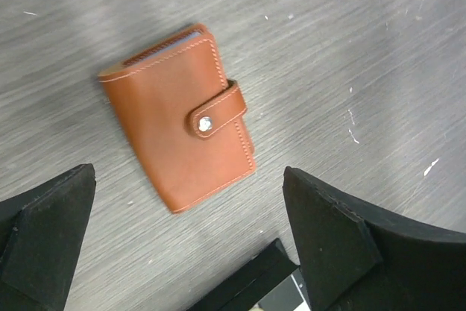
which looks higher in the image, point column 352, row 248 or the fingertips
The fingertips.
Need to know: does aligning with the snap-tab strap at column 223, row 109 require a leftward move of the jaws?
No.
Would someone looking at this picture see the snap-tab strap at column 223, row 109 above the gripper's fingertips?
Yes.
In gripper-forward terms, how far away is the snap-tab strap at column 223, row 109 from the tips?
6.5cm.
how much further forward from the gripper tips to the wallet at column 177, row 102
6.0cm.
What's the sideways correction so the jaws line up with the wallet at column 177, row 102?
Left by 0.7cm.
